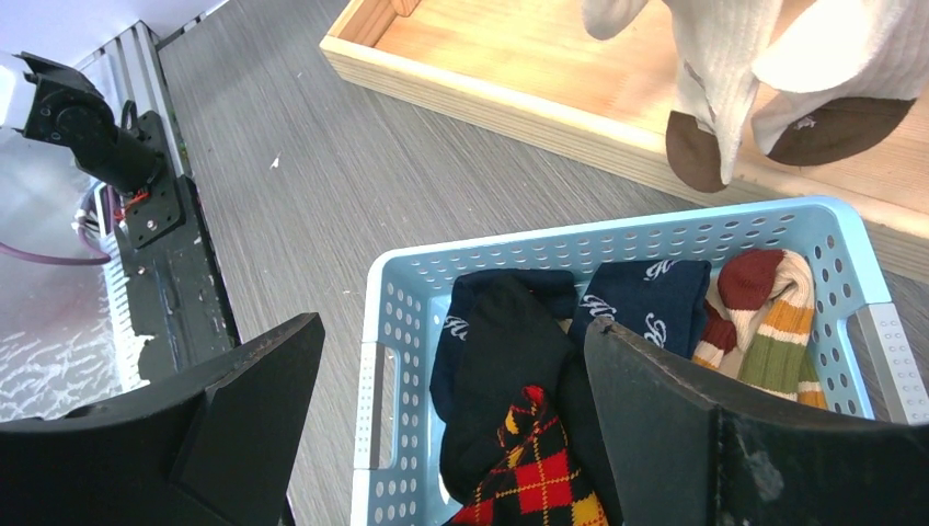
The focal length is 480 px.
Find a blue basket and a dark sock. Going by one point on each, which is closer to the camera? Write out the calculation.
Blue basket: at (807, 225), depth ~ 27.6 cm
Dark sock: at (646, 295), depth ~ 31.0 cm
Depths: 27.6 < 31.0
Answer: blue basket
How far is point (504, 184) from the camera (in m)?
0.42
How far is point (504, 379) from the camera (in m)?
0.32
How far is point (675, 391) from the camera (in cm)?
8.8
